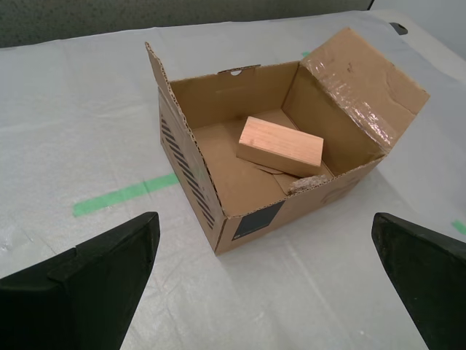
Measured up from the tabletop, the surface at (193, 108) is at 53mm.
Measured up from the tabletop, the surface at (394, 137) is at 124mm.
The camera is 352mm above the tabletop.
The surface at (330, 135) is 53mm above the tabletop.
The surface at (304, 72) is 101mm above the tabletop.
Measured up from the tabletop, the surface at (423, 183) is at 0mm.
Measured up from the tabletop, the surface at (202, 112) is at 41mm.
